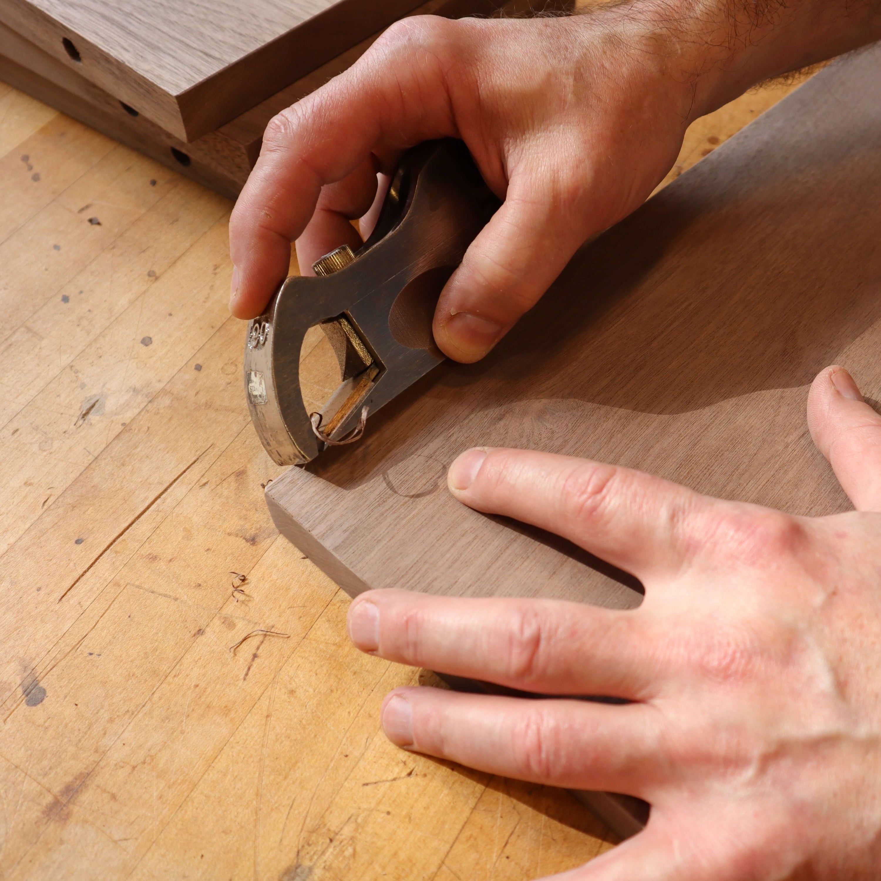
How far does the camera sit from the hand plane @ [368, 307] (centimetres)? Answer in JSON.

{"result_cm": 34.3}

